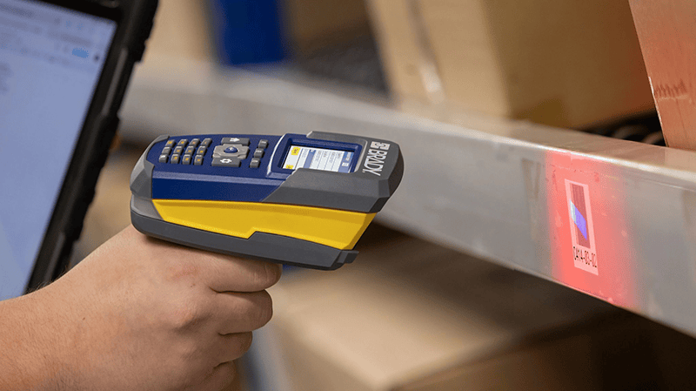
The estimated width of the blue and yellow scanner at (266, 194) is 6.7 cm.
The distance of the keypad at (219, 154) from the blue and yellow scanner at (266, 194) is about 4.1 cm.
